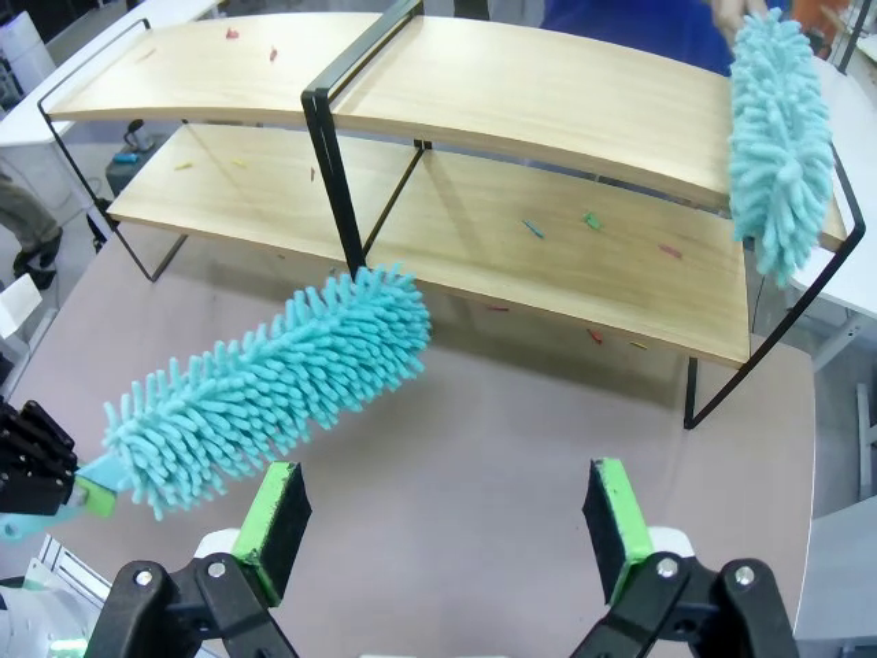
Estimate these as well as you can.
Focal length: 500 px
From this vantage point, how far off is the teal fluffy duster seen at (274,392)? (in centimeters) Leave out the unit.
34.7
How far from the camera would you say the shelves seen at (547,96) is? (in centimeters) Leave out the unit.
33.3
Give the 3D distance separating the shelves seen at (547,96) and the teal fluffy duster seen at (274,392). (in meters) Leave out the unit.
0.298
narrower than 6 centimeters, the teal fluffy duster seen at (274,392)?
No.
